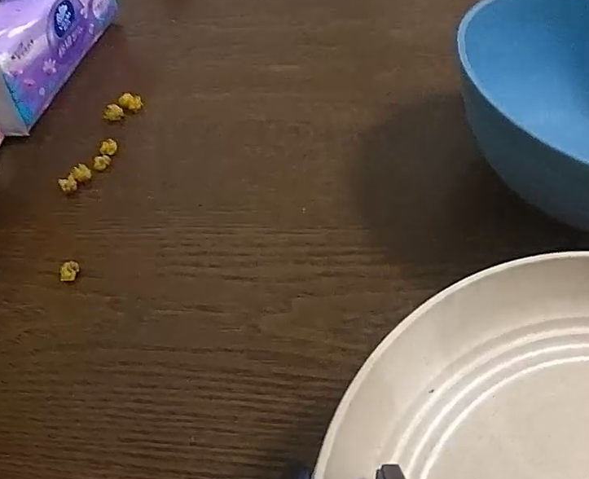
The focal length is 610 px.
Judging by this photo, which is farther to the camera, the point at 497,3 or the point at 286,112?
the point at 286,112

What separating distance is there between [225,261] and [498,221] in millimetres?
129

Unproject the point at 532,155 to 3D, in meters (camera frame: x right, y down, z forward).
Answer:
(0.090, -0.034, 0.219)

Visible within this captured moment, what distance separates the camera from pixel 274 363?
24.1 cm

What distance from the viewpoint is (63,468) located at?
0.220 metres

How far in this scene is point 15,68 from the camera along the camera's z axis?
0.317 metres

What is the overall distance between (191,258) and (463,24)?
16.5 cm

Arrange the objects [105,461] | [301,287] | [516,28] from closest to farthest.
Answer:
1. [105,461]
2. [301,287]
3. [516,28]

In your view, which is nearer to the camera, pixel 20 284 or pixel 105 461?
pixel 105 461

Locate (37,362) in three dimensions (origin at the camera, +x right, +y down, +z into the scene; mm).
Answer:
(-116, 51, 251)

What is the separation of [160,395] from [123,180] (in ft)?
0.421

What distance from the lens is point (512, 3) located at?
0.279 metres

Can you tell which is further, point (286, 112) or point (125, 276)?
point (286, 112)

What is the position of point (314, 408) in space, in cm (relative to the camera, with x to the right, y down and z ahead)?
(0.7, 6.5, 22.8)

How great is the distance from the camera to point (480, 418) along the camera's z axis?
0.174 m

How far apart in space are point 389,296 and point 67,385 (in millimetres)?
144

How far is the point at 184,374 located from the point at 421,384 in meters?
0.109

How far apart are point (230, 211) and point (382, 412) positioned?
0.512ft

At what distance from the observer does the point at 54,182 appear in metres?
0.322

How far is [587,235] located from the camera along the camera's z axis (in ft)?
0.876

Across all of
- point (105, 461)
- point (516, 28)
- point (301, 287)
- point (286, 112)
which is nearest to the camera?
point (105, 461)

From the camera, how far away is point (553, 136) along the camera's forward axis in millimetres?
301

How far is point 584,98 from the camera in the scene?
305mm
